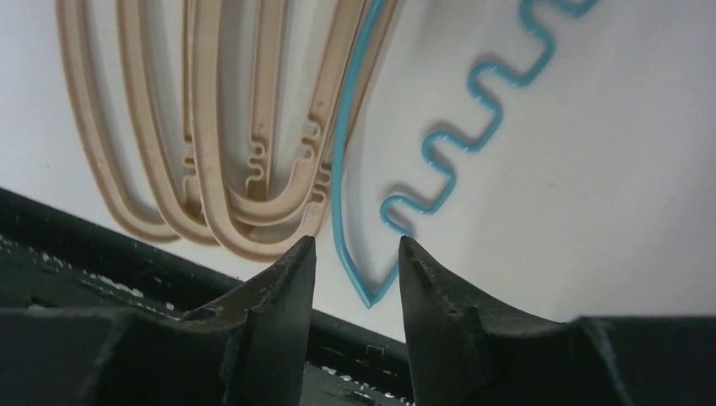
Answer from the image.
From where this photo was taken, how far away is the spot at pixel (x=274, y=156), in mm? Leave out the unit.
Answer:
249
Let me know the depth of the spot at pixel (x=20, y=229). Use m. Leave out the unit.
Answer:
0.300
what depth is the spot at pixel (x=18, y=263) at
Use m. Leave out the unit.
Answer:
0.296
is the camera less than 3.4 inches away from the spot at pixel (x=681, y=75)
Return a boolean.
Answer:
false
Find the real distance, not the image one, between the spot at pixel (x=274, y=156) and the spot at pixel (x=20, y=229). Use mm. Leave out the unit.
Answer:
237
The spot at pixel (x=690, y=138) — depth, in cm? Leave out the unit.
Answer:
21.2
